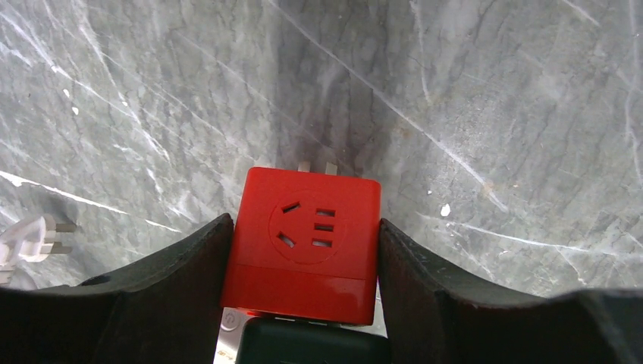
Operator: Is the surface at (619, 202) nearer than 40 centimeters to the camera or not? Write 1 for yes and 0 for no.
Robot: 1
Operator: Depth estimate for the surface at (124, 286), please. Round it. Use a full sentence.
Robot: The surface at (124, 286) has a depth from the camera of 7 centimeters.
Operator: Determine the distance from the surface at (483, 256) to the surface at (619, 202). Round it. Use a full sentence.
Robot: The straight-line distance between the surface at (483, 256) and the surface at (619, 202) is 7 centimeters.
